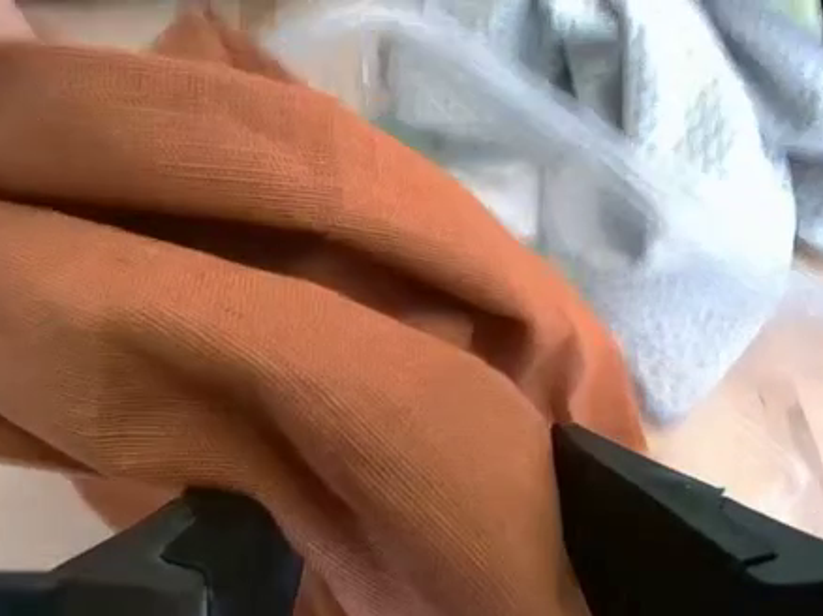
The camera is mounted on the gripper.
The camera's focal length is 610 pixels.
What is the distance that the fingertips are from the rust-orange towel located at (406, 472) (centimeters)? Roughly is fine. Roughly 3 centimeters
